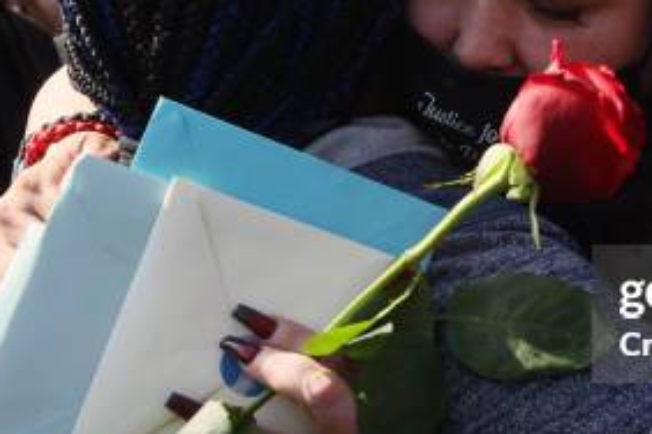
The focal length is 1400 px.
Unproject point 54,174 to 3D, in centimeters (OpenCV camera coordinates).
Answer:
(-26, -4, 138)

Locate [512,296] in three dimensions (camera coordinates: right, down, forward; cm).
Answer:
(15, 7, 115)

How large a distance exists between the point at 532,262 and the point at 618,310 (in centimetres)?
11

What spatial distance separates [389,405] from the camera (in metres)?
1.13

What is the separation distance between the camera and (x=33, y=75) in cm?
302

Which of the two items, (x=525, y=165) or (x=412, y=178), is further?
(x=412, y=178)

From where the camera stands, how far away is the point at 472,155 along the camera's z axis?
1.37 metres

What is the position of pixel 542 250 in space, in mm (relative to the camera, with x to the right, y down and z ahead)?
(191, 30, 1229)

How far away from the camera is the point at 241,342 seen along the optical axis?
1165mm

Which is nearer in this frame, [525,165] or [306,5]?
[525,165]

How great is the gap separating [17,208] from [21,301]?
255mm

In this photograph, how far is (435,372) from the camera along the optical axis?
115cm

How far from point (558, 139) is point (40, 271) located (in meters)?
0.44

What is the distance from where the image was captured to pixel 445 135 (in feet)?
4.52

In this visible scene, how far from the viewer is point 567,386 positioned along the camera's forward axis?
1176 millimetres

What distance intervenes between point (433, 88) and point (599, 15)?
20cm

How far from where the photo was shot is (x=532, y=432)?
1.17 m

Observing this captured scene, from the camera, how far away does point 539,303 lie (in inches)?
44.9

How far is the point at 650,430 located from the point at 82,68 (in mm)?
615

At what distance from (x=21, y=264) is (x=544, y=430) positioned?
0.46m
